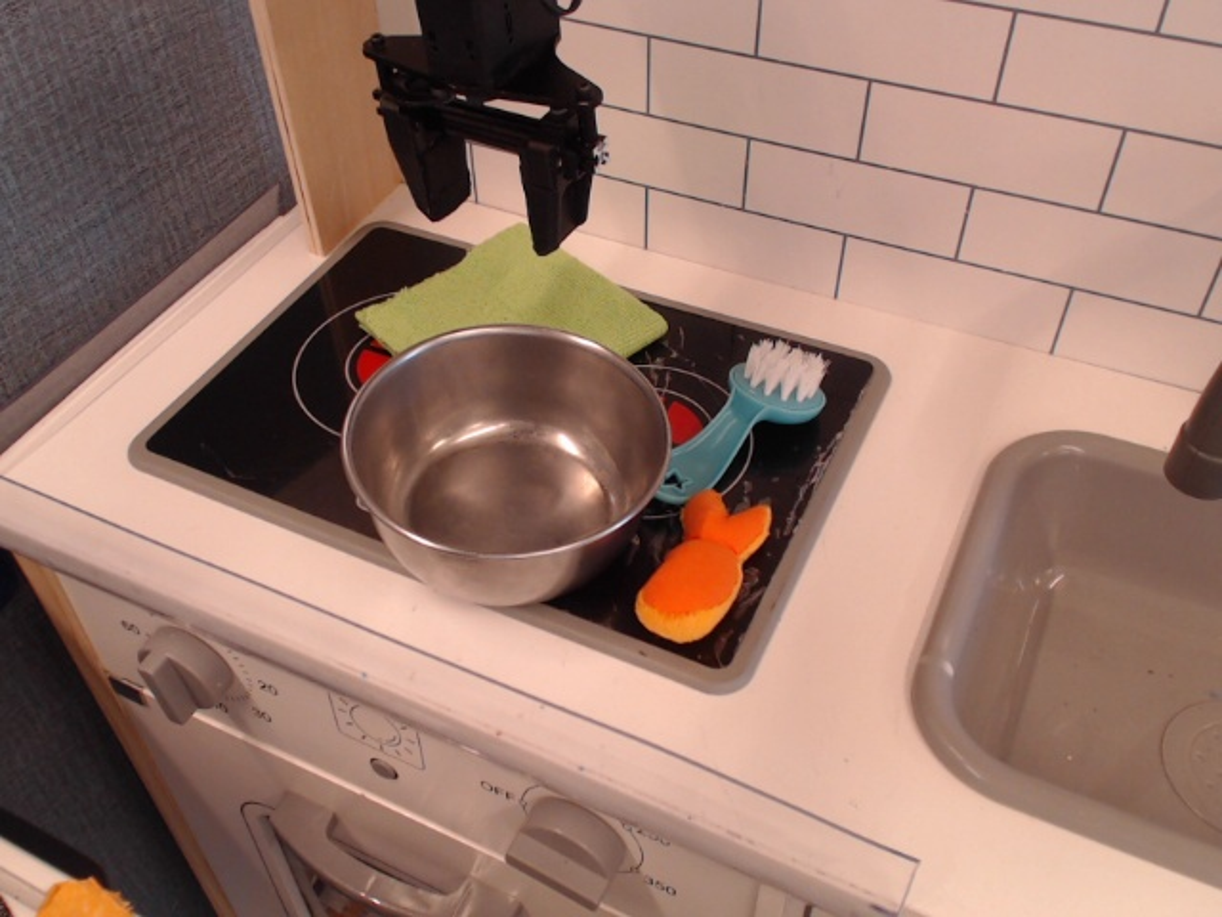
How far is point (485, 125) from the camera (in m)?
0.424
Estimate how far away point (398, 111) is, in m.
0.432
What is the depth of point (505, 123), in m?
0.421
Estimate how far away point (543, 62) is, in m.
0.413
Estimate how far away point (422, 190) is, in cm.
45.5
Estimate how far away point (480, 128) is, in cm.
42.7
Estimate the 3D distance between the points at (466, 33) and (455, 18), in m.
0.006
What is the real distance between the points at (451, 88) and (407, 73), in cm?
3.9
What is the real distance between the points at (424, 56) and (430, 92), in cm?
1.9
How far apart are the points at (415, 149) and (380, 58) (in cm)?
3.5
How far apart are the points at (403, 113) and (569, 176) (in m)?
0.069
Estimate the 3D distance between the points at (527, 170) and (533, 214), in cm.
2.0
